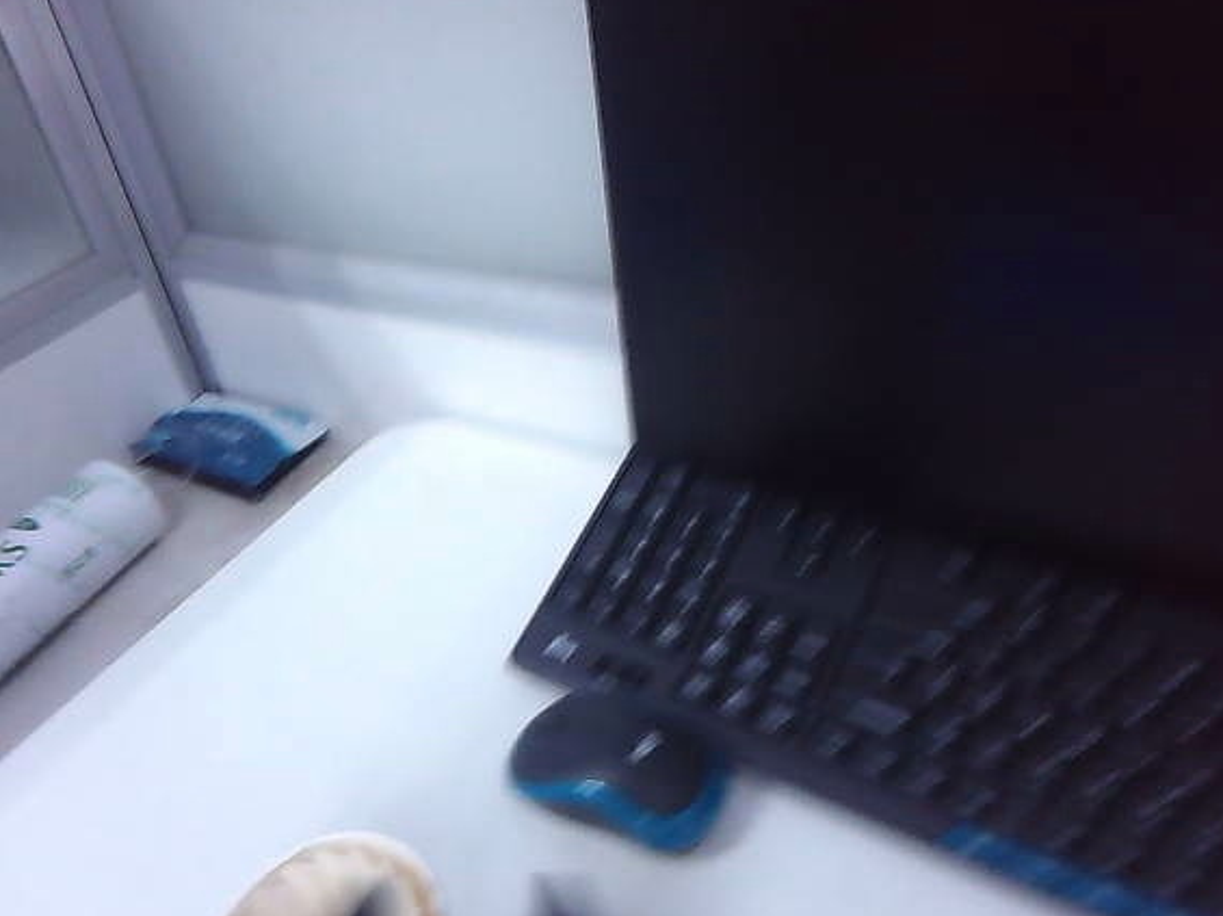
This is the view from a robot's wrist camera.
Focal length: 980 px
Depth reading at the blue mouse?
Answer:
It's 16.1 inches away.
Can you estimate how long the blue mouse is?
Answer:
It comes to about 3.5 inches.
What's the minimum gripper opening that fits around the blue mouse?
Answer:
Just about 2.0 inches.
